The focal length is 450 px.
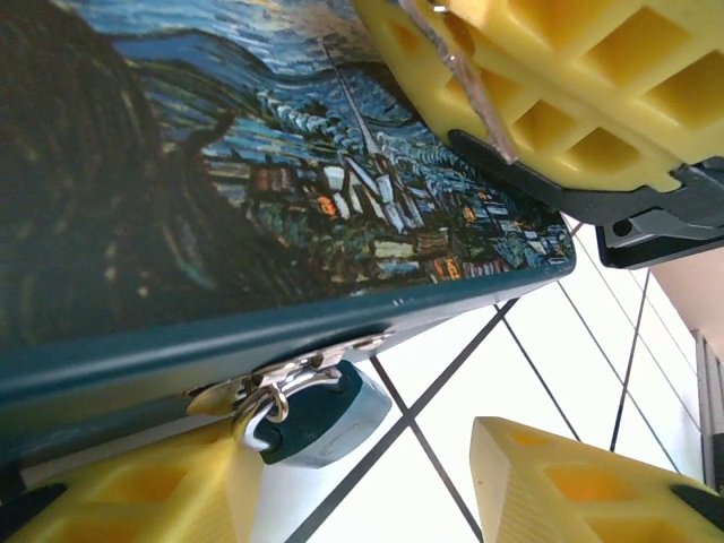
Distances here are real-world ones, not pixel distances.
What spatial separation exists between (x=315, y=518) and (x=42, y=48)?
4.52 inches

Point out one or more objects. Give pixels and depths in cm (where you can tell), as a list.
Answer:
- key [470,85]: 5.8 cm
- small blue padlock [315,412]
- starry-night box [227,170]: 4.8 cm

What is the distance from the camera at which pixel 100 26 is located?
44 mm

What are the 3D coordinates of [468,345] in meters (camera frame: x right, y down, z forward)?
(0.049, 0.032, 0.200)

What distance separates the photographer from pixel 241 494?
3.19 inches

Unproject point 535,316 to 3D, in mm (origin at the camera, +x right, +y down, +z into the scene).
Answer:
(102, 25, 260)

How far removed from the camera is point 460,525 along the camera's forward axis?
148 millimetres

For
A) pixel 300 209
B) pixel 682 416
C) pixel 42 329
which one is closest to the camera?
pixel 42 329

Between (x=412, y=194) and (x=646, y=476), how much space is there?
55 mm

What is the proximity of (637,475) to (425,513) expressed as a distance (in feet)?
0.30

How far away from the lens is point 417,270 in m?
0.06

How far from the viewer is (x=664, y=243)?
0.11 meters

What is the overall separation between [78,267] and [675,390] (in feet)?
1.53

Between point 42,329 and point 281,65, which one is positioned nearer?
point 42,329

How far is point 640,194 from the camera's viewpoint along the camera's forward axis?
80 mm

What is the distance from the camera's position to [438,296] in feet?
0.21

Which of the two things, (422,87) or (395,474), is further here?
(395,474)

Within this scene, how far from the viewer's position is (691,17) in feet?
0.17
